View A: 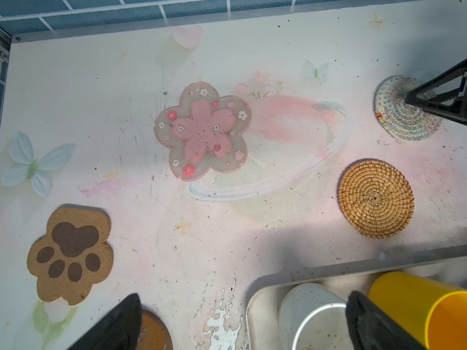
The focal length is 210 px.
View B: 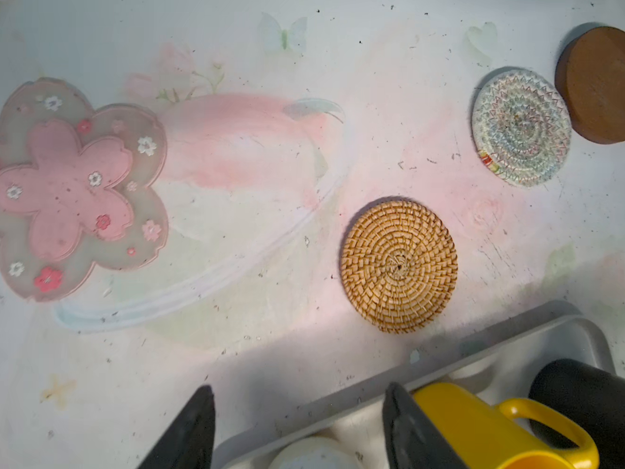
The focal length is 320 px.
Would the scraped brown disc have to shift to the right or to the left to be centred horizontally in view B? left
